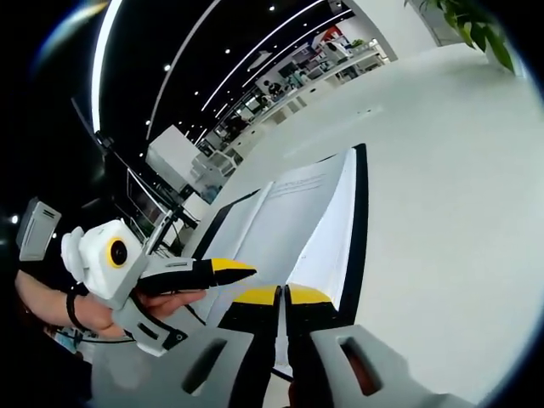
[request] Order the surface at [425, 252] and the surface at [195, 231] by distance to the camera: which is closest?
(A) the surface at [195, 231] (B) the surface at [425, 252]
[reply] B
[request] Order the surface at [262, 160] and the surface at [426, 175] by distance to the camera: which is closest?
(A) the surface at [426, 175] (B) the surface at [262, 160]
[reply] A
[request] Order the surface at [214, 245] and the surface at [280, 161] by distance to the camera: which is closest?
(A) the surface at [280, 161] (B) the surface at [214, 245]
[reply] B
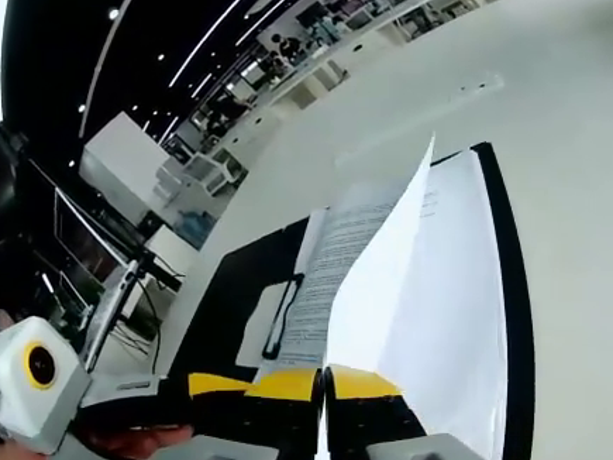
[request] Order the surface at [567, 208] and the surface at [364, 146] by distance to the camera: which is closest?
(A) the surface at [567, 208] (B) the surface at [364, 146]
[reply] A
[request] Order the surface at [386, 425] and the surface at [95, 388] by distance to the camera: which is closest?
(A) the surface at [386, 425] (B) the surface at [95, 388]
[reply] A
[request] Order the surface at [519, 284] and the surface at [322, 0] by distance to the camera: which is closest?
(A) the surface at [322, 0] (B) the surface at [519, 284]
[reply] B
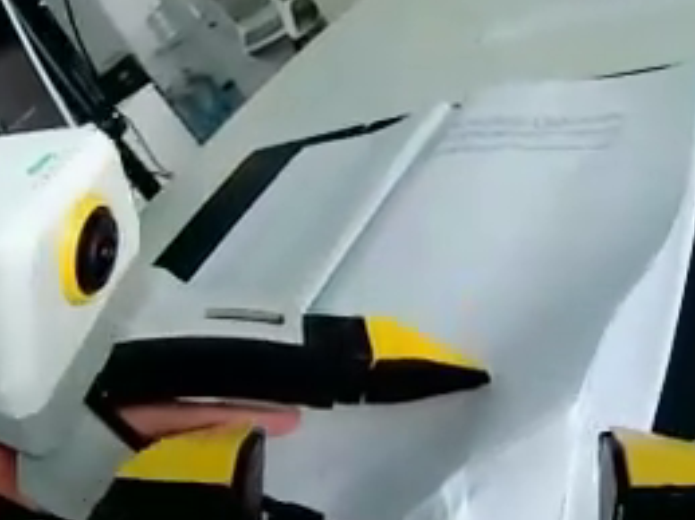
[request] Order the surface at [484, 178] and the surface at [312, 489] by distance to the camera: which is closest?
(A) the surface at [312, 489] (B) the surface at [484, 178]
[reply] A
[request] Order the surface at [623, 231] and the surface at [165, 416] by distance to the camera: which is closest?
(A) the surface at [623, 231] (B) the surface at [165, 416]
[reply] B
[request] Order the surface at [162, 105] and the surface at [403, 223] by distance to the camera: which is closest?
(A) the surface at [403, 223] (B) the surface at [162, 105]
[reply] A
